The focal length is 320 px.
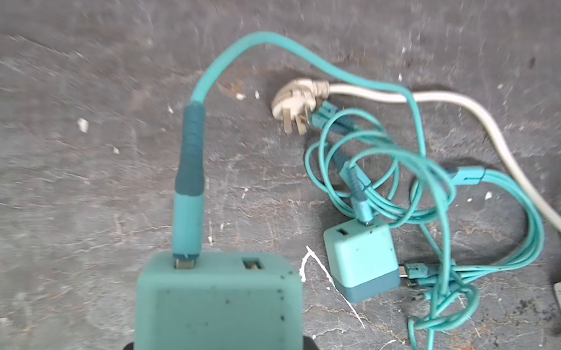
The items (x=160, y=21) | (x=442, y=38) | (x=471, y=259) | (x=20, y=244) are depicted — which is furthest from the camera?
(x=442, y=38)

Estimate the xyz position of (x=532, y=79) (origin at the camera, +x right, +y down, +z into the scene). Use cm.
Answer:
(21.2, -7.7, 32.6)

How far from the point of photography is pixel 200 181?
0.082 m

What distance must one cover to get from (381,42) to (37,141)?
299mm

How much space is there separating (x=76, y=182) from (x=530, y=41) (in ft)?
1.329

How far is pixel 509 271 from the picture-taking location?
0.293 metres

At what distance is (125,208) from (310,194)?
0.148 meters

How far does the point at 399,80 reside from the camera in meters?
0.300

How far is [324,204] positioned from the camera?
26.8 cm

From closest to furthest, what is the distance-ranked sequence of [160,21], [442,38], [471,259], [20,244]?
[20,244] < [160,21] < [471,259] < [442,38]

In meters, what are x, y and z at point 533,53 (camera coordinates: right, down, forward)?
(0.215, -0.099, 0.331)

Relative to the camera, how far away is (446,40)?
316mm

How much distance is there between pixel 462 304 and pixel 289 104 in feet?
0.646

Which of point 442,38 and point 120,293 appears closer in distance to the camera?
point 120,293

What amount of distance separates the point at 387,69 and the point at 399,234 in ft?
0.427

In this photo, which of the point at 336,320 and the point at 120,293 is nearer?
the point at 120,293

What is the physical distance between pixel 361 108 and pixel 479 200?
0.118 metres

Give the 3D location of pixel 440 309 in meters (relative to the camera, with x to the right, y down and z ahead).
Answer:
(0.105, 0.086, 0.244)

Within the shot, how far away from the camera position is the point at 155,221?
237mm

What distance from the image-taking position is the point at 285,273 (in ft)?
0.259

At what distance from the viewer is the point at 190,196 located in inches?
3.09

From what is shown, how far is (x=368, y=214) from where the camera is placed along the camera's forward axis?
0.782ft
